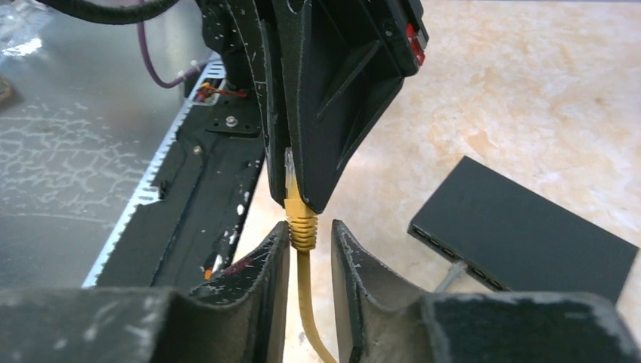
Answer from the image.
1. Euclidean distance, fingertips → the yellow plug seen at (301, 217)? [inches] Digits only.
0.6
